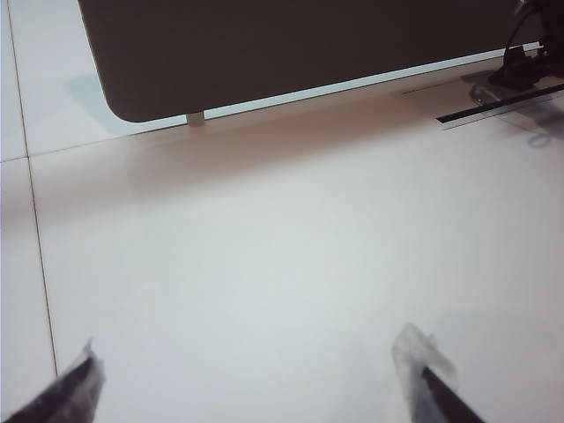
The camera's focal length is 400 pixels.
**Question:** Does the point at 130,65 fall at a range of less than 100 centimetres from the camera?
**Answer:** Yes

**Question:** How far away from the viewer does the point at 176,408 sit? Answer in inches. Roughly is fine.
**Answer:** 11 inches

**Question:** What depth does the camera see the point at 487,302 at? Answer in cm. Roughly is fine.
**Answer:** 36 centimetres

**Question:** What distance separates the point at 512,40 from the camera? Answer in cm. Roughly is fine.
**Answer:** 69 centimetres

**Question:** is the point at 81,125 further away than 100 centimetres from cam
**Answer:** No

